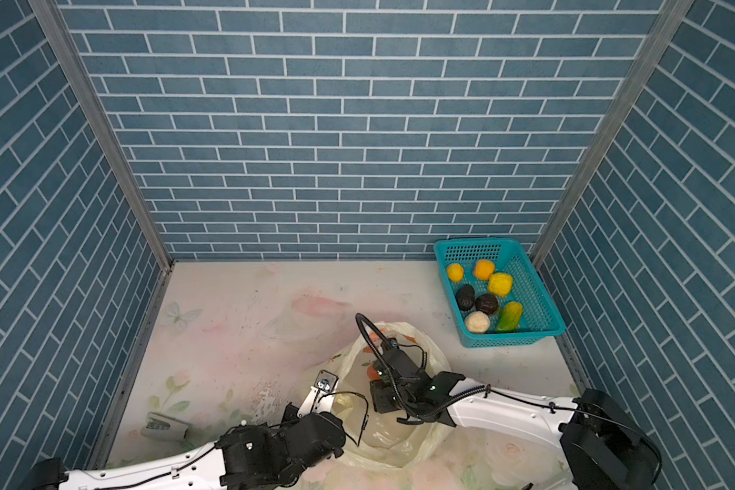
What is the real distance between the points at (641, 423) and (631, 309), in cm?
25.1
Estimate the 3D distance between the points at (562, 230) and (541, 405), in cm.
82.8
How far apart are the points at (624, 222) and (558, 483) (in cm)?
65.2
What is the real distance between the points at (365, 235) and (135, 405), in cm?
78.3
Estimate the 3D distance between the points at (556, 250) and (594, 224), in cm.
18.4
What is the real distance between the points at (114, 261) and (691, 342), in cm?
127.9
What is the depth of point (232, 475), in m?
0.495
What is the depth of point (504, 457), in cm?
85.9
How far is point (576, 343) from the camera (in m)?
1.088
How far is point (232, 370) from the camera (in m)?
0.995
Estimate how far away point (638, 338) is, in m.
0.856
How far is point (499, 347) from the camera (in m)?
1.031
